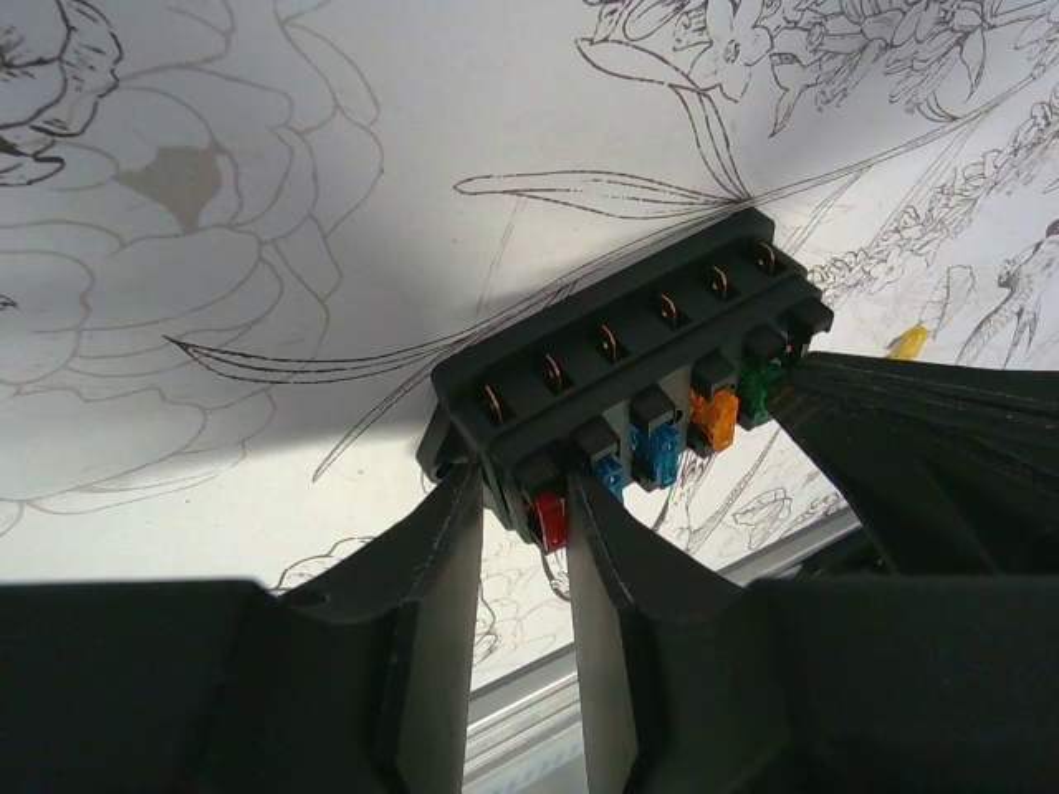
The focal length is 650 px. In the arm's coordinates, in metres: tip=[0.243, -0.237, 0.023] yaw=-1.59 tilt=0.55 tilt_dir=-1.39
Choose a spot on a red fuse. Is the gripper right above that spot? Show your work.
Red fuse: pixel (550, 508)
Spot straight below the gripper: (503, 477)
Gap right in the image ≈ 0.003 m
Gap up in the image ≈ 0.003 m
Image right, in the arm's axes = (cos(yaw), sin(yaw)) = (cos(-1.59), sin(-1.59)) = (-0.019, -1.000)
Image up, in the arm's axes = (-sin(yaw), cos(yaw)) = (1.000, -0.019)
Move = gap right × image right + gap up × image up = 0.003 × (-0.019, -1.000) + 0.003 × (1.000, -0.019) = (0.003, -0.003) m
Target = tip + move = (0.243, -0.237) + (0.003, -0.003) = (0.246, -0.240) m
Length of the move = √(0.003² + (-0.003)²) = 0.004 m
Lined up (within 0.02 m)? 0.004 < 0.02, so yes
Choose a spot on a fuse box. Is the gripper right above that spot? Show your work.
Fuse box: pixel (637, 373)
Spot straight below the gripper: (503, 477)
Gap right in the image ≈ 0.033 m
Gap up in the image ≈ 0.021 m
Image right, in the arm's axes = (cos(yaw), sin(yaw)) = (cos(-1.59), sin(-1.59)) = (-0.019, -1.000)
Image up, in the arm's axes = (-sin(yaw), cos(yaw)) = (1.000, -0.019)
Move = gap right × image right + gap up × image up = 0.033 × (-0.019, -1.000) + 0.021 × (1.000, -0.019) = (0.020, -0.033) m
Target = tip + move = (0.243, -0.237) + (0.020, -0.033) = (0.263, -0.270) m
Length of the move = √(0.020² + (-0.033)²) = 0.039 m
Lined up (within 0.02 m)? 0.039 ≥ 0.02, so no
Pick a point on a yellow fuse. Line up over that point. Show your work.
Yellow fuse: pixel (905, 348)
Spot straight below the gripper: (503, 477)
Gap right in the image ≈ 0.202 m
Gap up in the image ≈ -0.059 m, ignoring height (the point only appears above the landing spot because of the viewpoint)
Image right, in the arm's axes = (cos(yaw), sin(yaw)) = (cos(-1.59), sin(-1.59)) = (-0.019, -1.000)
Image up, in the arm's axes = (-sin(yaw), cos(yaw)) = (1.000, -0.019)
Move = gap right × image right + gap up × image up = 0.202 × (-0.019, -1.000) + (-0.059) × (1.000, -0.019) = (-0.063, -0.201) m
Target = tip + move = (0.243, -0.237) + (-0.063, -0.201) = (0.180, -0.438) m
Length of the move = √((-0.063)² + (-0.201)²) = 0.211 m
Lined up to begin with (within 0.02 m)? 0.211 ≥ 0.02, so no
